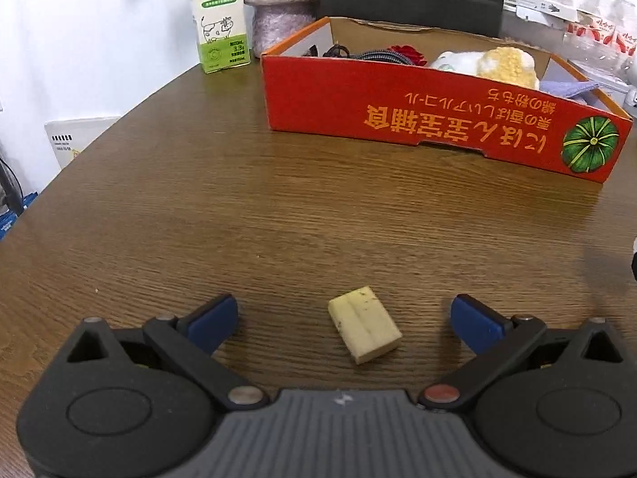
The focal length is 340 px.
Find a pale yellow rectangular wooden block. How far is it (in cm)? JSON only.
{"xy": [367, 329], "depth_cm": 13.4}
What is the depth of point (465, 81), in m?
0.221
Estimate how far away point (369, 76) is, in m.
0.235
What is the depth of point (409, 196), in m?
0.223
